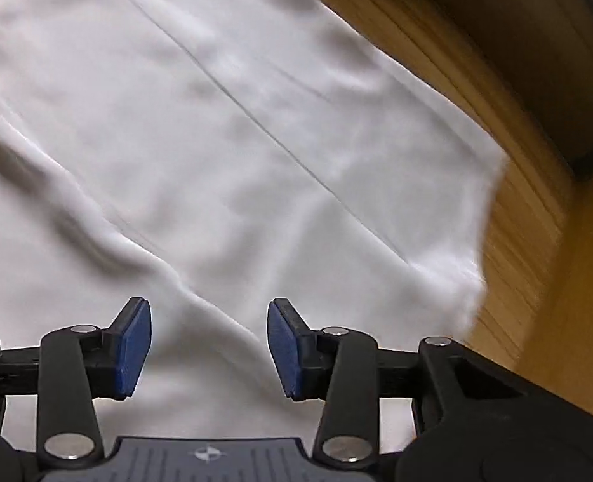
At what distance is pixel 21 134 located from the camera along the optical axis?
0.213 m

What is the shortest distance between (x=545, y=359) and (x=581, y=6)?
0.312 meters

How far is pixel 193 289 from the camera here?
23.5 cm

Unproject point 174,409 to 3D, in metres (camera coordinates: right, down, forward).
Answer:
(-0.056, 0.084, 0.218)

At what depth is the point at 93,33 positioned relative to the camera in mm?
247

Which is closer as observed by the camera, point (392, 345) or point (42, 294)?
point (42, 294)

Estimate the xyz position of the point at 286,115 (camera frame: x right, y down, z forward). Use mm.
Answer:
(-5, -78, 294)

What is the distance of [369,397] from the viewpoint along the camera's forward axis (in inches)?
2.98

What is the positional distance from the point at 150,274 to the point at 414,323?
162 mm

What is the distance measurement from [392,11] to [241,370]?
0.332m

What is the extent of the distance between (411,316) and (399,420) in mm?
66

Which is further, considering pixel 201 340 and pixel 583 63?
pixel 583 63

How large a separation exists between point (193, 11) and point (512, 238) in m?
0.306

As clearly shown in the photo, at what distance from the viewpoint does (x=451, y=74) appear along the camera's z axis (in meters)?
0.401

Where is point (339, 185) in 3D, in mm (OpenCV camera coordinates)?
(27, -34, 298)

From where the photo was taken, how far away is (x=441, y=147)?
35.1 centimetres

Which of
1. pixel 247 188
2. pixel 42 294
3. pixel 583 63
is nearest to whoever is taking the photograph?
pixel 42 294

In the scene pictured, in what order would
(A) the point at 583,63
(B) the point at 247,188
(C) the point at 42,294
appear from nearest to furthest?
(C) the point at 42,294, (B) the point at 247,188, (A) the point at 583,63

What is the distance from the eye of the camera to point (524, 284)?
0.368m

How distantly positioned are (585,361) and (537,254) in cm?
12.8

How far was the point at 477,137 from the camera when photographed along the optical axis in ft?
1.188

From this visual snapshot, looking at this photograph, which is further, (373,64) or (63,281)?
(373,64)

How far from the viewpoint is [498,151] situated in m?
0.367
